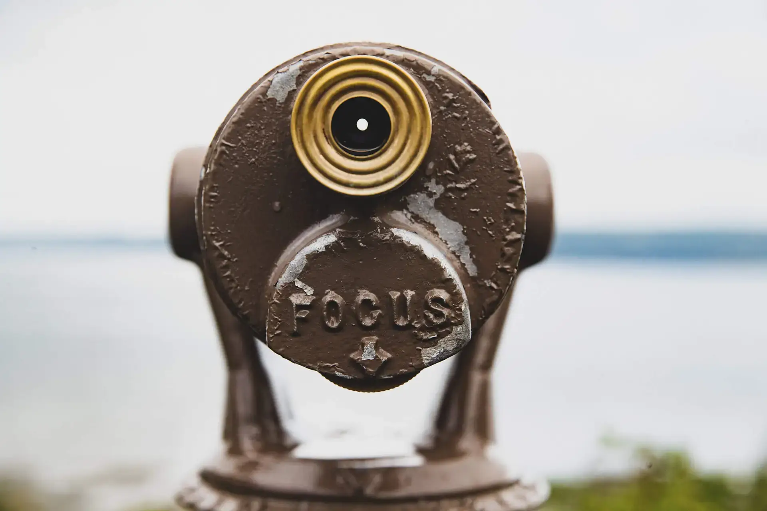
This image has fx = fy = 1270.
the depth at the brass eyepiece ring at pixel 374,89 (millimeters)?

572

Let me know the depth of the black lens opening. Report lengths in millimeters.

602

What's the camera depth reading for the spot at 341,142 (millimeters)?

600

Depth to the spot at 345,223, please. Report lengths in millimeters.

608

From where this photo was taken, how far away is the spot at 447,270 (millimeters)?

605

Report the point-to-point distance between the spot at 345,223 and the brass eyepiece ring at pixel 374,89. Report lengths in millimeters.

71

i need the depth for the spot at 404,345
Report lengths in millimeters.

606

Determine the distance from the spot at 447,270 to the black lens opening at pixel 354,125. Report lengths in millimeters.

82

